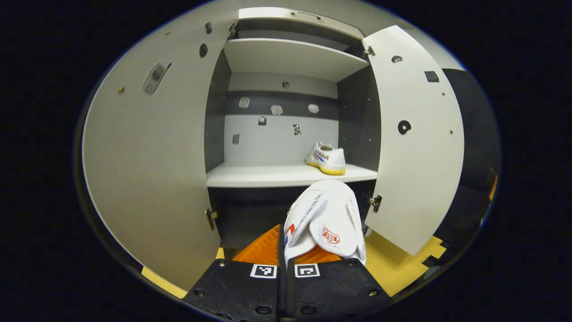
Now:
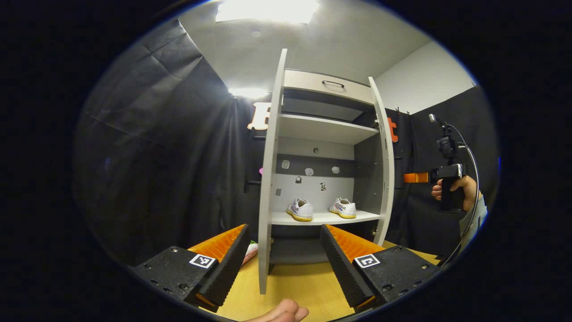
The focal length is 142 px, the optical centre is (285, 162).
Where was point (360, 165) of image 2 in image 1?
[347, 105]
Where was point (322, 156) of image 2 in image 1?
[295, 91]
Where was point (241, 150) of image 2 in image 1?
hidden
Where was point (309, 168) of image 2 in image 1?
[277, 105]
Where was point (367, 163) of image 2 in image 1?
[356, 100]
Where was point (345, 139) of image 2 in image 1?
[325, 73]
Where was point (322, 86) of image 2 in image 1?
[292, 16]
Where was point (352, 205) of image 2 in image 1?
[338, 152]
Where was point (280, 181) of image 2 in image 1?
[238, 125]
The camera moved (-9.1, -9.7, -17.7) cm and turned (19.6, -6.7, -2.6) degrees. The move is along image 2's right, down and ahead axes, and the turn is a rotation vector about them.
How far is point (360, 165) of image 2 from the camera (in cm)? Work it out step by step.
Match in image 1: (347, 105)
Lens distortion: too large to triangulate
Depth by eye ≈ 70.6 cm
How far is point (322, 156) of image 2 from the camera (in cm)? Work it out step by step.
Match in image 1: (295, 91)
Lens distortion: too large to triangulate
Depth by eye ≈ 78.0 cm
